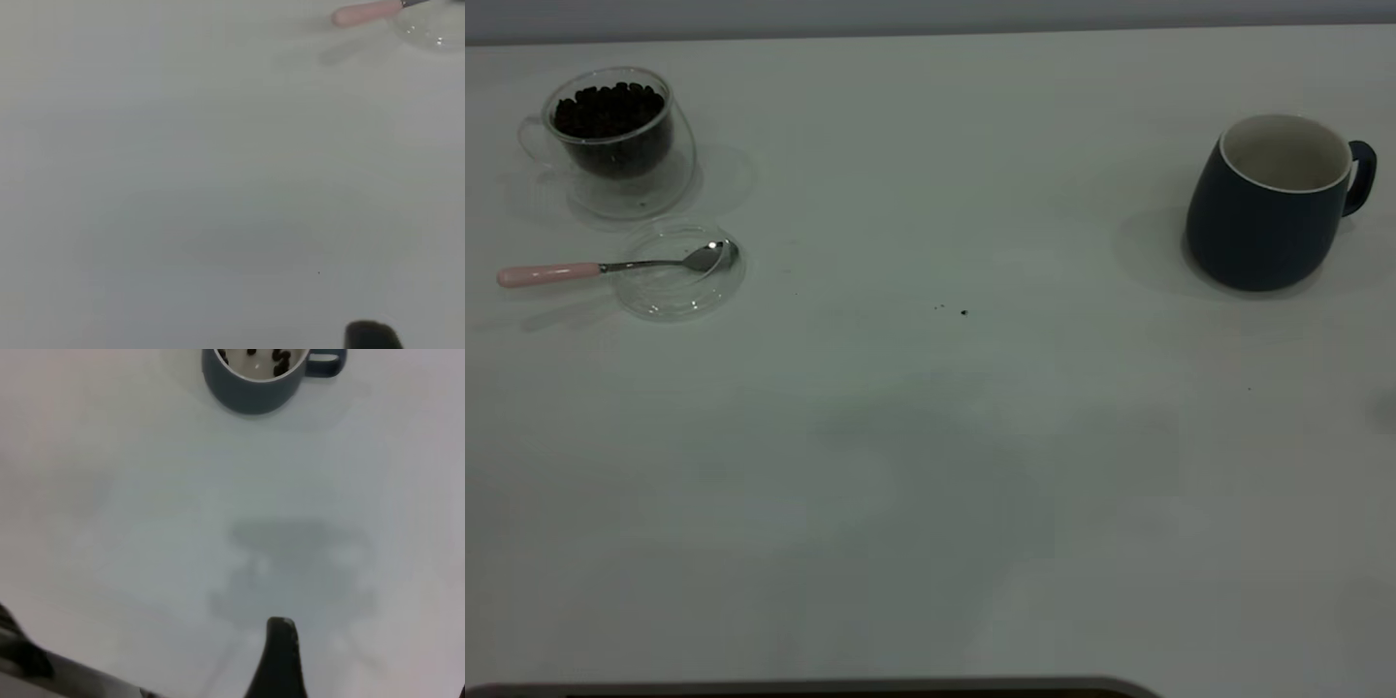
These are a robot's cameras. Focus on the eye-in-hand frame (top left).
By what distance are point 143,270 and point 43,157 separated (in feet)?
0.36

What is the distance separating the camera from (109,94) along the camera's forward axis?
553 mm

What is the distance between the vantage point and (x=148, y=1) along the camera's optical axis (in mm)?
589

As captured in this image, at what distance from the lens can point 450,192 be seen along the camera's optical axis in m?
0.51

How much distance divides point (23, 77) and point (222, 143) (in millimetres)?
152

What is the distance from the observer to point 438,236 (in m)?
0.50

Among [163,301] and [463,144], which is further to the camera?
[463,144]

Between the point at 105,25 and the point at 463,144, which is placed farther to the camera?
the point at 105,25

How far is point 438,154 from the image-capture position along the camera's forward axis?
20.68 inches

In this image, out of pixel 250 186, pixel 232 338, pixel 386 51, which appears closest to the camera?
pixel 232 338

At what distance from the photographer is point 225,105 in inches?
21.54

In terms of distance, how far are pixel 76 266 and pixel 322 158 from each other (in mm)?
178

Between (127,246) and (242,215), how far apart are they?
7.8 cm

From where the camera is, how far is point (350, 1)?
587 millimetres

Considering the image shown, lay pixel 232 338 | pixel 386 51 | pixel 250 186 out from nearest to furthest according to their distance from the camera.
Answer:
pixel 232 338
pixel 250 186
pixel 386 51

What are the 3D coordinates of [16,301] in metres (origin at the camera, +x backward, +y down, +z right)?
(-0.485, 0.079, -0.134)

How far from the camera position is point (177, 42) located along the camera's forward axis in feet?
1.88

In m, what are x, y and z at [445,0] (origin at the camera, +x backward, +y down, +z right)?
(-0.584, -0.130, 0.159)

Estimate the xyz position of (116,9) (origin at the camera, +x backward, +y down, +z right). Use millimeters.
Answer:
(-586, -123, -86)

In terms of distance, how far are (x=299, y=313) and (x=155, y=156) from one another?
0.15 m

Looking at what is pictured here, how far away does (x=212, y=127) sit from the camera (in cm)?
53.9

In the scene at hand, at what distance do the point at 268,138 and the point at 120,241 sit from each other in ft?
0.40

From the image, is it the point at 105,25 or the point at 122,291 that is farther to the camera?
the point at 105,25
